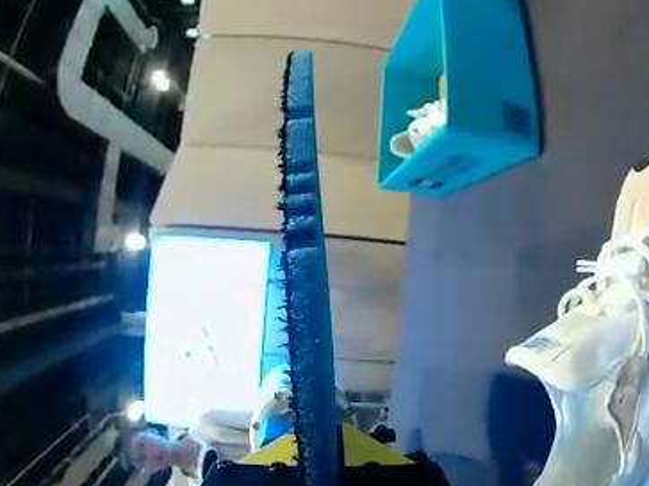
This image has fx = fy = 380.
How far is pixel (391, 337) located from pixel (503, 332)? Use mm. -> Around 1791 mm.
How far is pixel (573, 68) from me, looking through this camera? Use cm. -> Pixel (573, 68) sits about 34.7 cm away.
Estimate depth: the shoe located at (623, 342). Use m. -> About 0.165 m.
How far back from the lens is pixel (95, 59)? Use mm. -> Somewhere near 4174 mm.
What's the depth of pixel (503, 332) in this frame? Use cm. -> It's 47.9 cm away.
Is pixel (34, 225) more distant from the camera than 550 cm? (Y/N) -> N
